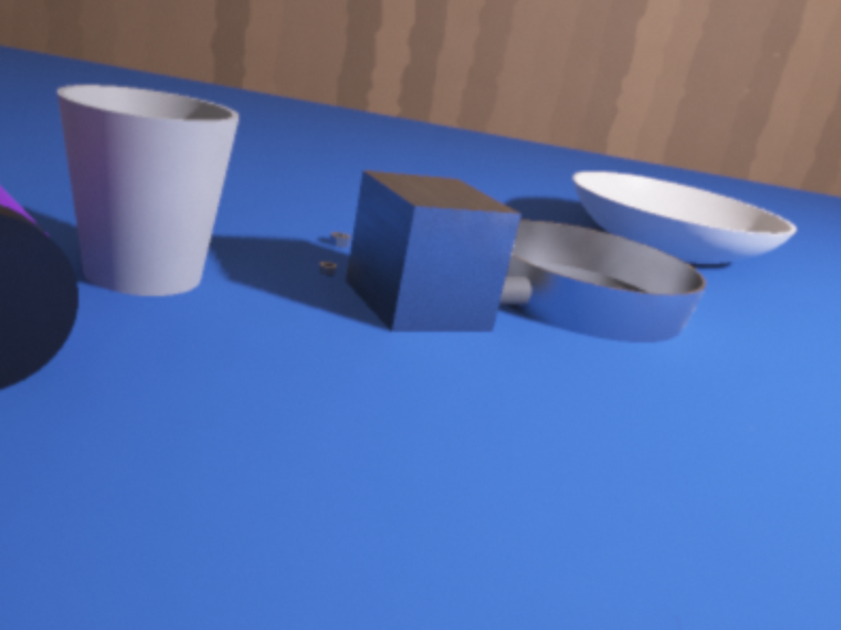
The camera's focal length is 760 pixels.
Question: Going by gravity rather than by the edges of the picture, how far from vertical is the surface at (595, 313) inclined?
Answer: 9 degrees

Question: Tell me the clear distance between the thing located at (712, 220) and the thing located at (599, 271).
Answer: 2.6 inches

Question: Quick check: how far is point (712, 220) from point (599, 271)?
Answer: 9.7 inches

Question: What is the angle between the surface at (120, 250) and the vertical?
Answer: 8 degrees

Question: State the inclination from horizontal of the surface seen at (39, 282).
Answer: 90 degrees

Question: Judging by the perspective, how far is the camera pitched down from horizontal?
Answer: 21 degrees

